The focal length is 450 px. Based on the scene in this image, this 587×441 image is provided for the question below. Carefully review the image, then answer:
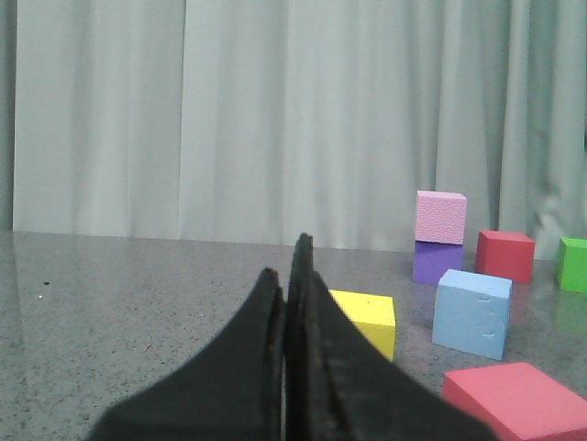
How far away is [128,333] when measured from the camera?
42.3 cm

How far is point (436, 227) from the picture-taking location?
592 millimetres

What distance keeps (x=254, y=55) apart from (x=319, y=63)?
110 mm

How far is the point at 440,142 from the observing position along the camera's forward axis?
2.450 feet

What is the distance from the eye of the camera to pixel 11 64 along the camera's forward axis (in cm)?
76.9

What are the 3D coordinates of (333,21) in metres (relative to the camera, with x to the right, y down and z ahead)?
(0.064, -0.291, 0.737)

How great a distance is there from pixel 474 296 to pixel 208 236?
494 mm

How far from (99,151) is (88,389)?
534 mm

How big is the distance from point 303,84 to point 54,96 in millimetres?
424

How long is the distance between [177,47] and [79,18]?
0.566 ft

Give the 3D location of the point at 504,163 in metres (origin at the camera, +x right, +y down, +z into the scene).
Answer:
(0.350, -0.060, 0.753)

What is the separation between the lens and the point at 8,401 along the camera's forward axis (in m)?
0.311

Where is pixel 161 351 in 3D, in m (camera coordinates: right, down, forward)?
(-0.115, 0.131, 0.392)

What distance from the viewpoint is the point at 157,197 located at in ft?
2.576

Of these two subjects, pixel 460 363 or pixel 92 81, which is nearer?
pixel 460 363

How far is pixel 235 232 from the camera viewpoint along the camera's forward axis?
78.9cm

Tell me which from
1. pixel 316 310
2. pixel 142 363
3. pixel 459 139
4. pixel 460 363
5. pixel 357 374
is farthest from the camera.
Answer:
pixel 459 139

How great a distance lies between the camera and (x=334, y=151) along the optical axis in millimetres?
763

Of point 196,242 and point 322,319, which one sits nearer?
point 322,319

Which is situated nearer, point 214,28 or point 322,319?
point 322,319

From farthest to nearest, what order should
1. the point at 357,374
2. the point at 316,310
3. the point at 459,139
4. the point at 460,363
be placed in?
the point at 459,139, the point at 460,363, the point at 316,310, the point at 357,374

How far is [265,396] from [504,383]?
0.779ft

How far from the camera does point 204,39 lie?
0.755 meters
